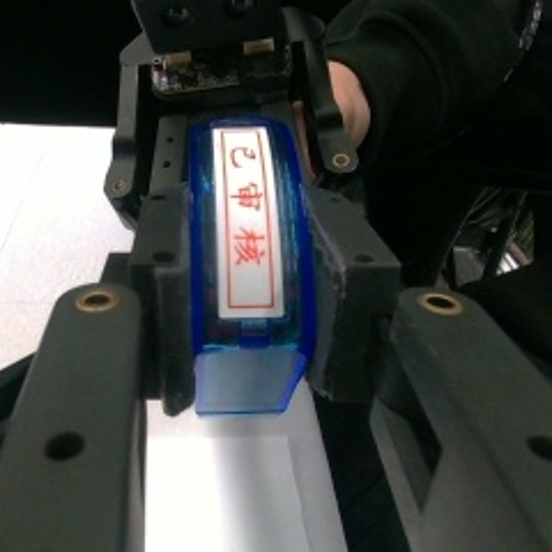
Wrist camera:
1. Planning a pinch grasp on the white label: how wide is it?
around 0.012 meters
